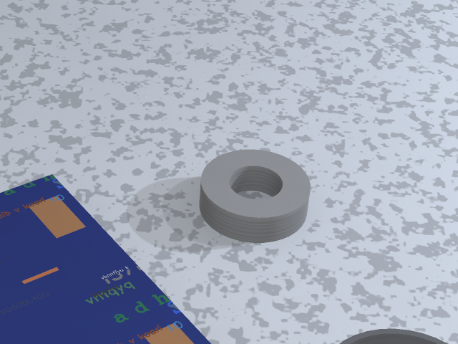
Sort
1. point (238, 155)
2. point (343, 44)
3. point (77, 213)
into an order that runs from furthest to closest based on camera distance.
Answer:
1. point (343, 44)
2. point (238, 155)
3. point (77, 213)

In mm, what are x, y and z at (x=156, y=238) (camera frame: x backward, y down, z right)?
(-725, 38, -42)

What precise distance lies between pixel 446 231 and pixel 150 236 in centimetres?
17.6

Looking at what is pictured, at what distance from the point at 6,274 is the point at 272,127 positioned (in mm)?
227

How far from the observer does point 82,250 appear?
0.688 metres

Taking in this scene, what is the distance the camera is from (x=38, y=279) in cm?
66.7

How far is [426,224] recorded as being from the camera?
2.465 ft

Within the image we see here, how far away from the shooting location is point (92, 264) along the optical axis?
2.229 feet

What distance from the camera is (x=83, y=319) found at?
25.42 inches

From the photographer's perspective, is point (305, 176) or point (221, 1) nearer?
point (305, 176)

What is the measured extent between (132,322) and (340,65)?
0.310 m

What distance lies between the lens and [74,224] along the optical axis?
70.4 cm

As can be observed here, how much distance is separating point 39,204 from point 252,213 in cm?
12.2

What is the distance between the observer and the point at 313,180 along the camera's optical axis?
77.8cm

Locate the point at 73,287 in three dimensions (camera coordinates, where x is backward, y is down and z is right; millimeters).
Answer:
(-664, 61, -82)

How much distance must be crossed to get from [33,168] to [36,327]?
154mm

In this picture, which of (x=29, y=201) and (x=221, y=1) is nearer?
(x=29, y=201)

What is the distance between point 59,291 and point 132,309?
4.1 centimetres

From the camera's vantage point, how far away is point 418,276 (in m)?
0.714

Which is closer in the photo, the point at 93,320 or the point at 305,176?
the point at 93,320

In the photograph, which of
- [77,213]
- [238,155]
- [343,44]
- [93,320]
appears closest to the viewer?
[93,320]

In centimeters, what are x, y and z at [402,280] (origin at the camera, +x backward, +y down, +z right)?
(-71.1, 6.1, 9.8)

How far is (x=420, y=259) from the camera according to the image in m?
0.726
